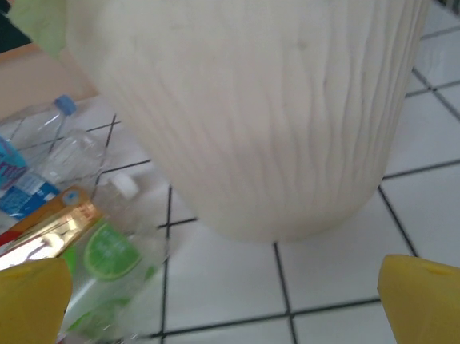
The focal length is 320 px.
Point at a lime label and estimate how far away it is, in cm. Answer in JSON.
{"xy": [110, 254], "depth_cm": 24.5}
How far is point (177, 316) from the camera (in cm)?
25.2
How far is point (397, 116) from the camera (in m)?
0.221
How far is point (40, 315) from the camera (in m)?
0.079
